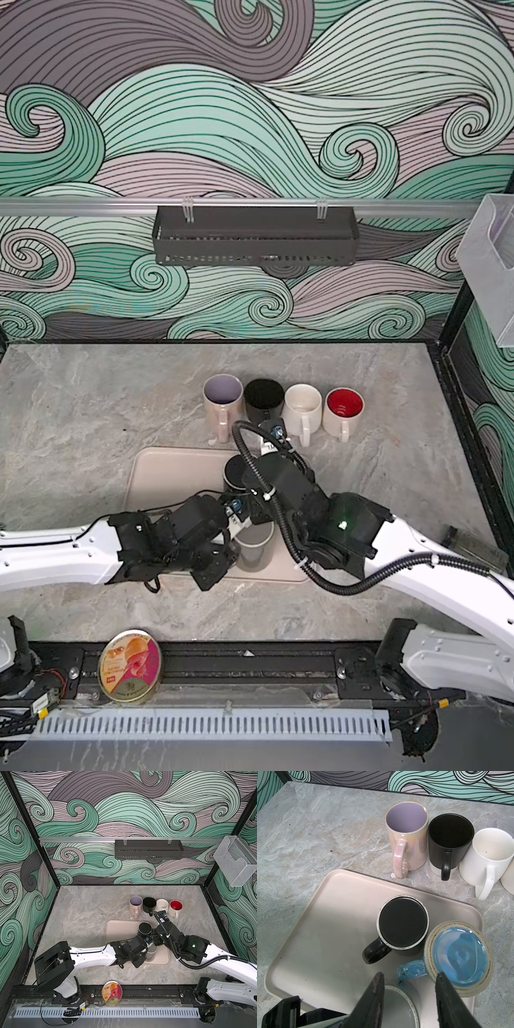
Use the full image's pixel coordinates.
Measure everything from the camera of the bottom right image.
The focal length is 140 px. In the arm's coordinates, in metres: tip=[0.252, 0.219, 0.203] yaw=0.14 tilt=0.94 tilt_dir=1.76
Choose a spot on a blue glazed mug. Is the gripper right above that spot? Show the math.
Blue glazed mug: pixel (460, 960)
Where the gripper would land: (413, 979)
Offset right in the picture: about 0.057 m
Offset up in the picture: about 0.019 m
Picture right, in the arm's axes = (cos(yaw), sin(yaw)) = (cos(0.14), sin(0.14)) = (0.990, 0.140)
Picture up, in the arm's axes = (-sin(yaw), cos(yaw)) = (-0.140, 0.990)
Move = offset right * picture right + offset up * picture up = 0.057 * (0.990, 0.140) + 0.019 * (-0.140, 0.990) = (0.054, 0.027) m
New position = tip + move = (0.252, 0.219) + (0.054, 0.027) = (0.306, 0.246) m
Distance to move = sqrt(0.054^2 + 0.027^2) = 0.060 m
Lined up (within 0.02 m)? 0.060 >= 0.02, so no
